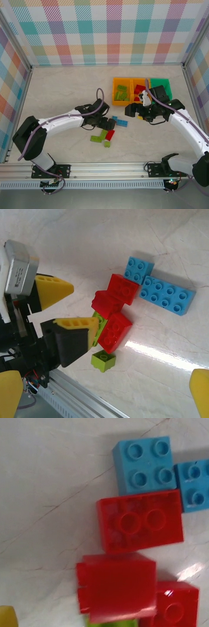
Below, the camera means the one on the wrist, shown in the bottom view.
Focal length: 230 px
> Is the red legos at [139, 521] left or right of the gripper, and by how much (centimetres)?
right by 1.1 centimetres
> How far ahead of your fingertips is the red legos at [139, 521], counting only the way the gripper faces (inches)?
2.1 inches
